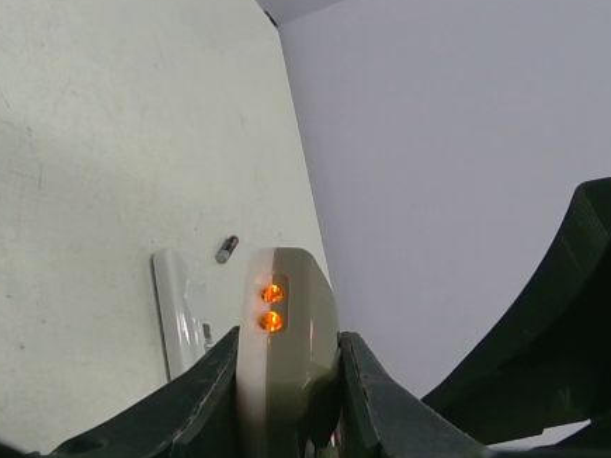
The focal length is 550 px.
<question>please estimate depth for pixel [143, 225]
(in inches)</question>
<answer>15.5 inches</answer>
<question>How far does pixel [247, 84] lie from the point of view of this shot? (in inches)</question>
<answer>27.9 inches</answer>
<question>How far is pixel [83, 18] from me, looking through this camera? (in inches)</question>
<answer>15.6 inches</answer>
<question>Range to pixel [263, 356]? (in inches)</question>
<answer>4.2 inches</answer>
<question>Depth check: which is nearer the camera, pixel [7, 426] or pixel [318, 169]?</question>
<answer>Pixel [7, 426]</answer>
